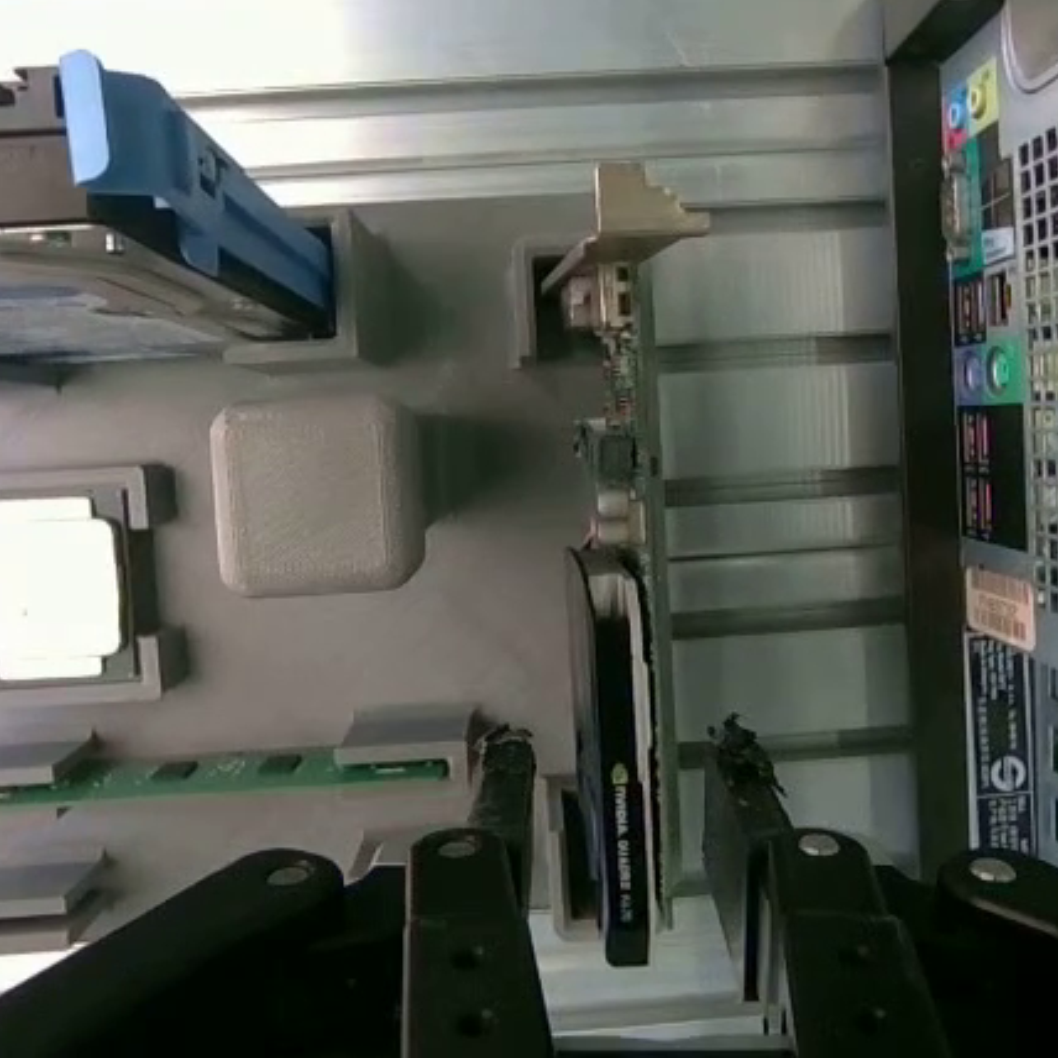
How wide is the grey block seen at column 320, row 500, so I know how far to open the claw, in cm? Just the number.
2.9
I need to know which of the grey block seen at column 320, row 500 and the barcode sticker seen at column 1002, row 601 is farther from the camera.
barcode sticker
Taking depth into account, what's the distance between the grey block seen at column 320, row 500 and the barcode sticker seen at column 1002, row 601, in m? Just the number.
0.186
